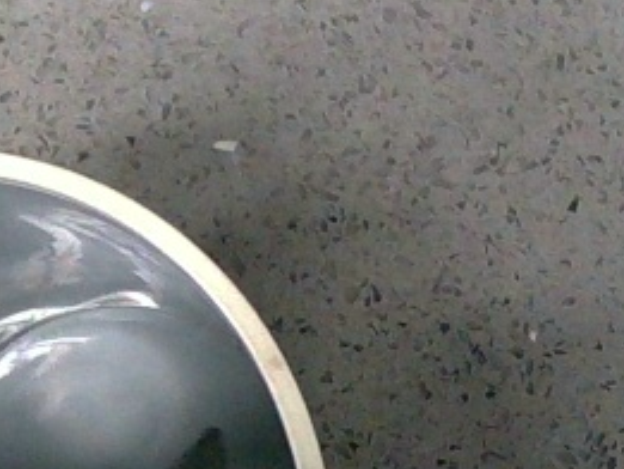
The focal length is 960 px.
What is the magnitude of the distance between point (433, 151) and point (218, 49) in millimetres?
50

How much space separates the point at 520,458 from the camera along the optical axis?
0.601 feet

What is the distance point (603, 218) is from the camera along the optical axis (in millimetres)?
193

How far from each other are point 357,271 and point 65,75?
0.239 ft

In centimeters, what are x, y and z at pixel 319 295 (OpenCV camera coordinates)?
(0.1, 1.2, 18.9)

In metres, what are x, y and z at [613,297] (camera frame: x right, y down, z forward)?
(0.060, 0.013, 0.189)

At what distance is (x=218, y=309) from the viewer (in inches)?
3.74

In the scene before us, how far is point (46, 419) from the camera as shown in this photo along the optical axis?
0.578ft

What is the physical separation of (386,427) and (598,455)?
0.137 ft

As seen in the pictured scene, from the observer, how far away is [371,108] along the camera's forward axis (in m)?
0.197

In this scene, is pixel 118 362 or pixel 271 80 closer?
pixel 118 362

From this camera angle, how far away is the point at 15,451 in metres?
0.175

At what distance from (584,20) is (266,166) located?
0.245 ft

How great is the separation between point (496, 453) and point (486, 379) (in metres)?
0.014

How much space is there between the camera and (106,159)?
0.195 metres

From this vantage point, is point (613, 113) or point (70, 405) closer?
point (70, 405)

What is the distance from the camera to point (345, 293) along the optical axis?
18.9 centimetres

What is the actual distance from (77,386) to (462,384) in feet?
0.241

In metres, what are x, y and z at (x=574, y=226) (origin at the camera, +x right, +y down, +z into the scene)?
(0.053, -0.002, 0.192)

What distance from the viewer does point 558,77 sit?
199 mm
